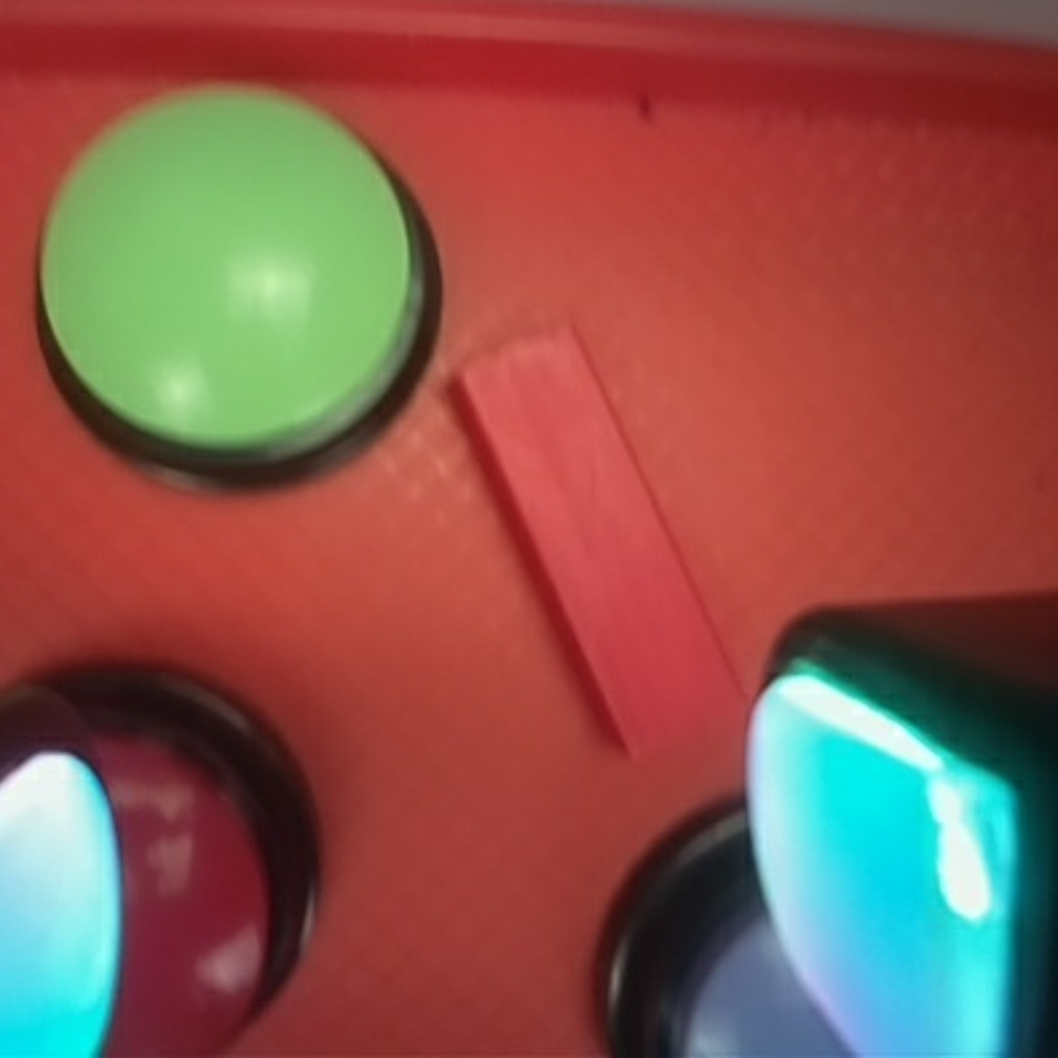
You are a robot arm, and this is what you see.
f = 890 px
Input: I need the width of the green button. Give it in millimeters. No need to be exact. Answer in a sentence.
Output: The green button has a width of 72 mm.
